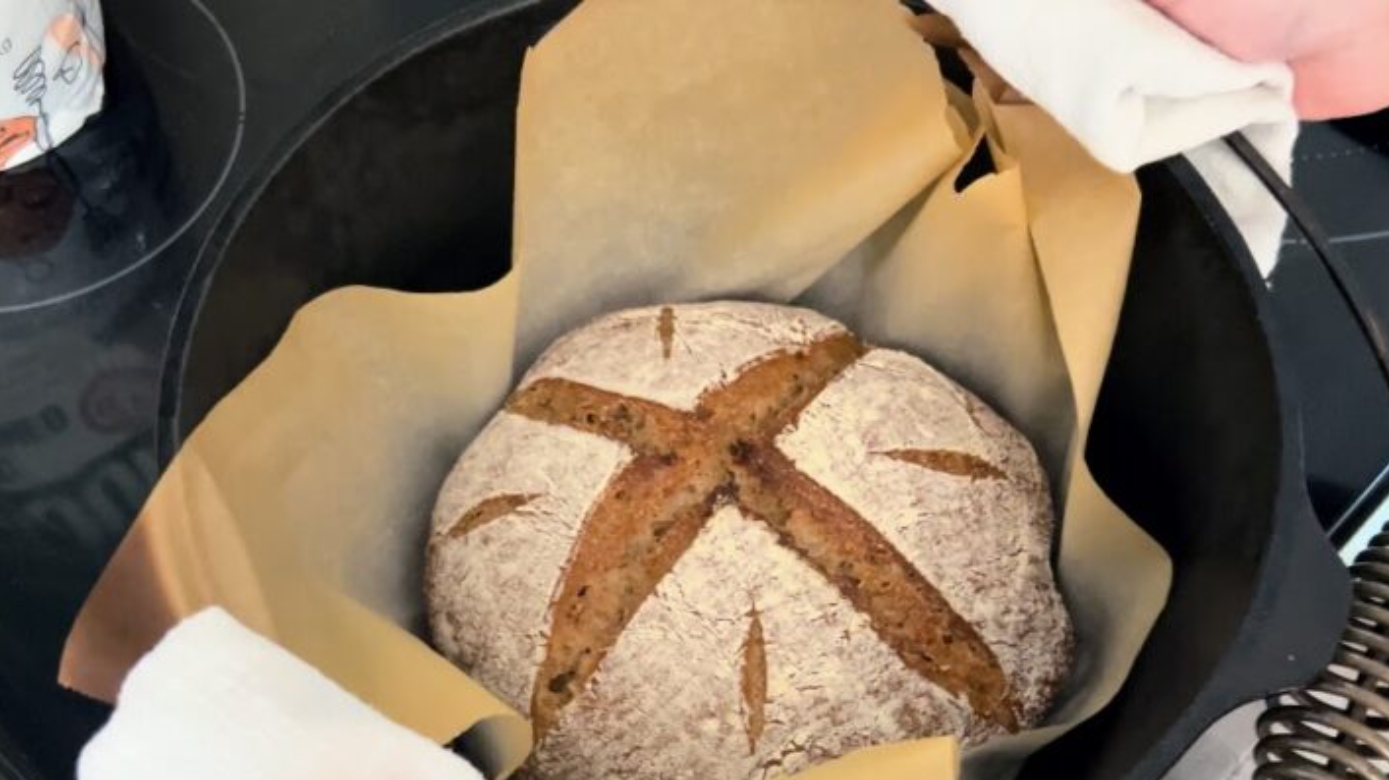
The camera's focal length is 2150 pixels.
point (50, 558) depth from viewpoint: 28.0 in
distance camera to the bread scoring mark at pixel (761, 494): 26.0 in
point (34, 276) z-depth: 29.9 in
the round sourdough loaf at pixel (741, 564) to the bread scoring mark at pixel (761, 494) dist: 1.0 in
straight-line distance point (1014, 484) to point (34, 276): 13.9 in
distance between point (50, 558) and point (676, 175): 9.5 in
depth at the round sourdough loaf at pixel (741, 564): 25.4 in
